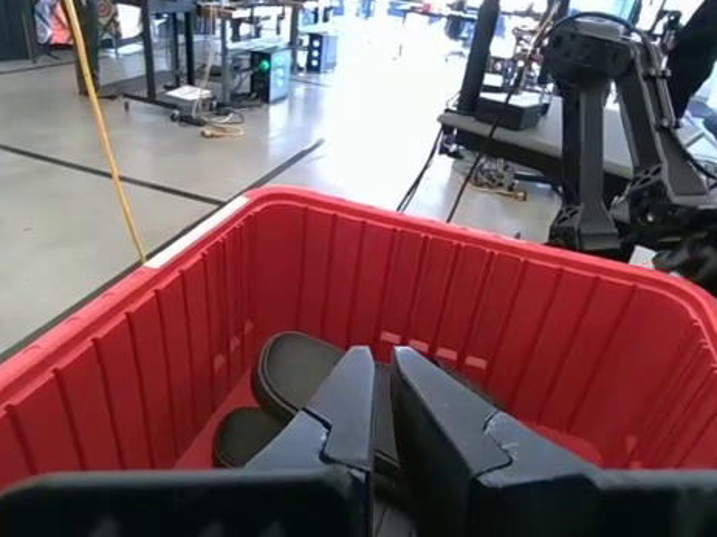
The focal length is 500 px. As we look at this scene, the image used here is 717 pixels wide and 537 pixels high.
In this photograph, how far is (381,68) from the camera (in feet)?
17.067

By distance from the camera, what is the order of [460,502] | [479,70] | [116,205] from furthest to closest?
[116,205], [479,70], [460,502]

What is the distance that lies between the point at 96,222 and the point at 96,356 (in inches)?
95.98

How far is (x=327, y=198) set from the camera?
1.689 feet

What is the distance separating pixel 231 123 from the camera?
3.866 metres

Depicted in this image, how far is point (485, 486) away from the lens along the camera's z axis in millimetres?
57

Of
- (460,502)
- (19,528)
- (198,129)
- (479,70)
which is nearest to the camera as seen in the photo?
(19,528)

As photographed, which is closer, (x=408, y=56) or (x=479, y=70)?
(x=479, y=70)

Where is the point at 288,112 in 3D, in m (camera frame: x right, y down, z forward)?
(-0.612, -1.360, 4.353)

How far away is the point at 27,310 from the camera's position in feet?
6.024

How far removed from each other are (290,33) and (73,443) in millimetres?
5129

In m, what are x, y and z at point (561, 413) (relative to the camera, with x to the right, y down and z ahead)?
(0.209, 0.151, 0.523)

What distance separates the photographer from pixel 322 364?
404 mm

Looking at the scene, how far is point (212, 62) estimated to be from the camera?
4178 mm

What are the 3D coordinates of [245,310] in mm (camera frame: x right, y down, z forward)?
(-118, 43, 515)

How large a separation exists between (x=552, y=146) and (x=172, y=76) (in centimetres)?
397.6

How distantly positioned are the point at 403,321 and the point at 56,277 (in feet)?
6.519

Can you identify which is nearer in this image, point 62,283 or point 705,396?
point 705,396

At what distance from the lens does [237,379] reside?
531 millimetres

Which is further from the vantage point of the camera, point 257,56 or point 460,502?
point 257,56

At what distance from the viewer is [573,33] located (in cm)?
61.5

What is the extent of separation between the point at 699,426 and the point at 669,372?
70 mm

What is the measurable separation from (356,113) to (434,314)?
4.244m
